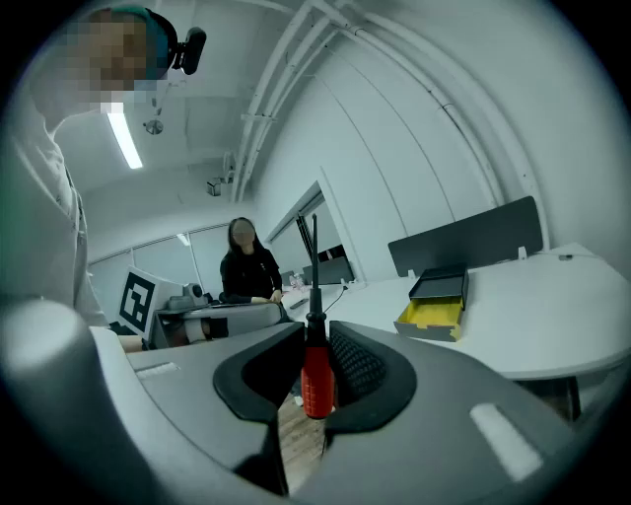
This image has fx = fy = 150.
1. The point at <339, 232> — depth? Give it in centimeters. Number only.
133
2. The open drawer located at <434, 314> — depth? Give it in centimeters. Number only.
42
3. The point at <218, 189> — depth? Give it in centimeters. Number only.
273
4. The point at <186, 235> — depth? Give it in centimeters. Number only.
235
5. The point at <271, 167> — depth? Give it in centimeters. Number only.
211
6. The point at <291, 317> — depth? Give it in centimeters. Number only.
97
